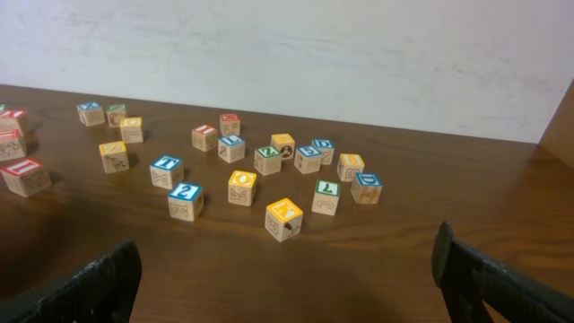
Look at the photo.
Horizontally speaking, is the yellow-topped cube at 242,187 right of the tool tip?
=> No
Compute the distance between the fingertips and the block at 283,214. In centimeters, please. A rough figure will do. Don't use digits.
=> Twenty-two centimetres
